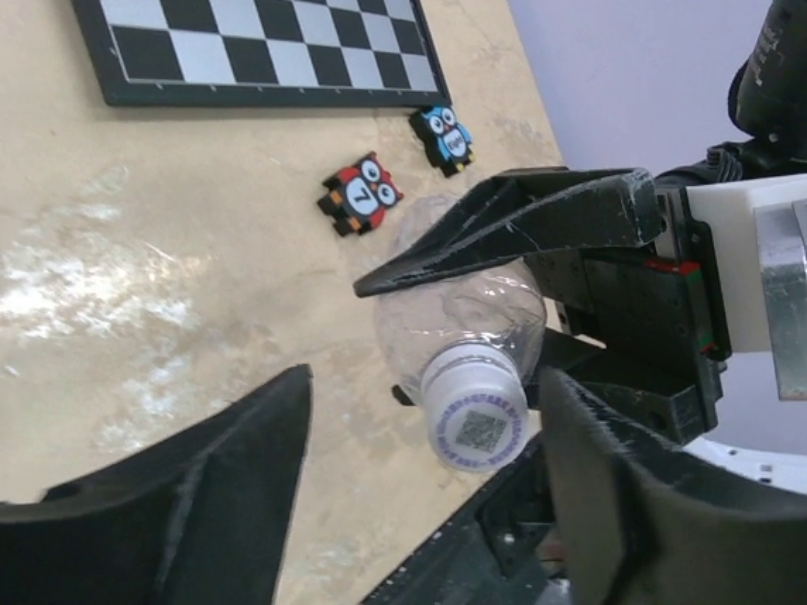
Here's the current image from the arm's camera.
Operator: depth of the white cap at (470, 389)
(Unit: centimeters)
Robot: ~15.4 centimeters.
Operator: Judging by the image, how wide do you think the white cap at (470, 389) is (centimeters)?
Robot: ~2.9 centimeters.
